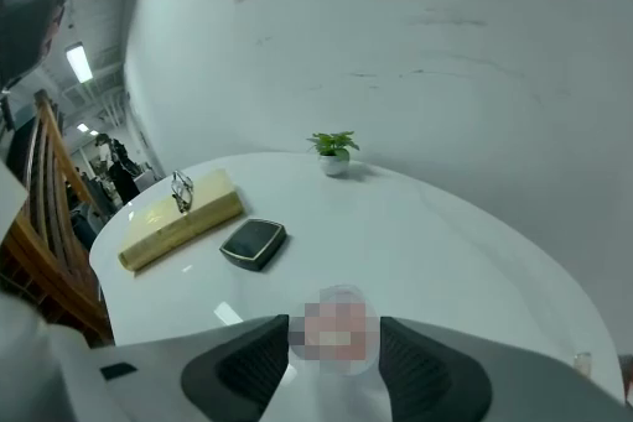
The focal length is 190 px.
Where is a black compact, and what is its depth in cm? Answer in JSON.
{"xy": [253, 244], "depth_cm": 21.3}
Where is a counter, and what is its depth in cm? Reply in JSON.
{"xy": [466, 264], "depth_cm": 17.3}
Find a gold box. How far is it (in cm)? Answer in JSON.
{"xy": [182, 224], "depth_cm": 24.9}
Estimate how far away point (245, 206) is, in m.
0.33
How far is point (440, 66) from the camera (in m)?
0.21
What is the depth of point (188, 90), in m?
0.67
